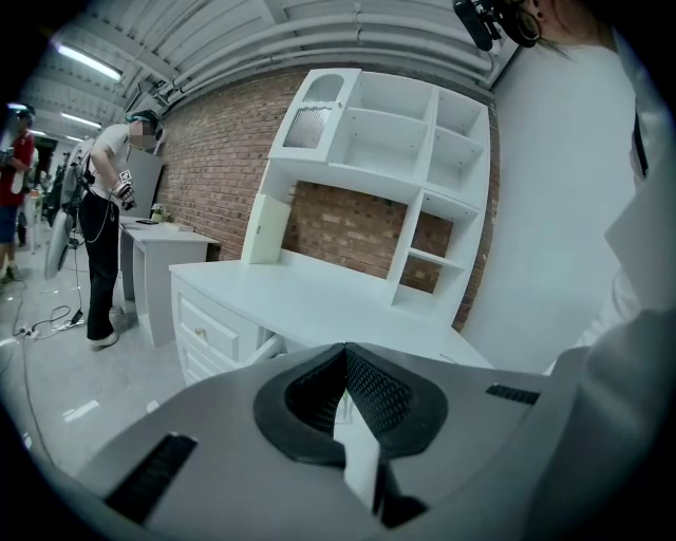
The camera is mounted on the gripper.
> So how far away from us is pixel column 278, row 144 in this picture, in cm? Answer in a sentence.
In this image, the depth of pixel column 278, row 144 is roughly 60.7 centimetres.
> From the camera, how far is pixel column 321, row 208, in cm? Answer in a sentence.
Pixel column 321, row 208 appears at a camera distance of 91.9 centimetres.
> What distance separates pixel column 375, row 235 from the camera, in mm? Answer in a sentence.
The camera is separated from pixel column 375, row 235 by 892 millimetres.
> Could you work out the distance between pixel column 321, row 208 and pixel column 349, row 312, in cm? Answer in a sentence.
The vector from pixel column 321, row 208 to pixel column 349, row 312 has a length of 67.6 centimetres.
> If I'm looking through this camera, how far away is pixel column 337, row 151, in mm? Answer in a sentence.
Along the camera's viewing axis, pixel column 337, row 151 is 664 millimetres out.
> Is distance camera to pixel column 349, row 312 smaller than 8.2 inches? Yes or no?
No.
